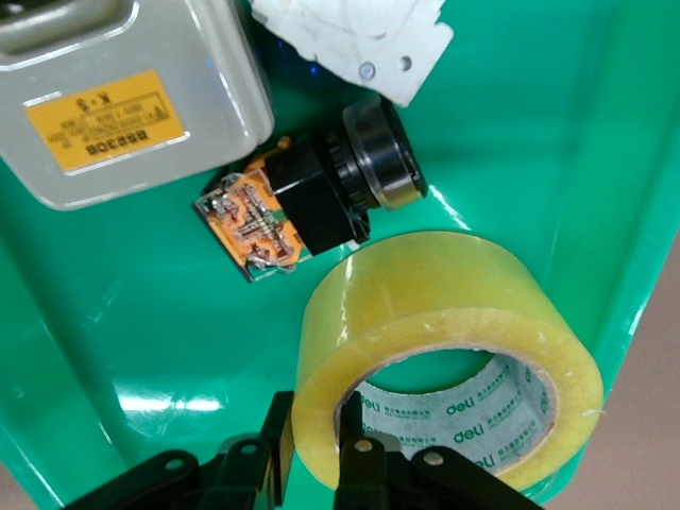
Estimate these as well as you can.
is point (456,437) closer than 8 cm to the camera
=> No
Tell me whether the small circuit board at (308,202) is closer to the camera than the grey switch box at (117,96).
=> No
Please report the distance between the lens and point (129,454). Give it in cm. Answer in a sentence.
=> Point (129,454) sits 22.4 cm from the camera.
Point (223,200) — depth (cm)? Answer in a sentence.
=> Point (223,200) lies at roughly 12.3 cm from the camera.
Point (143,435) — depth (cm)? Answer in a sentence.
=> Along the camera's viewing axis, point (143,435) is 21.6 cm out.
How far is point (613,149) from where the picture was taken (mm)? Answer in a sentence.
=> In camera coordinates, point (613,149) has a depth of 137 mm.
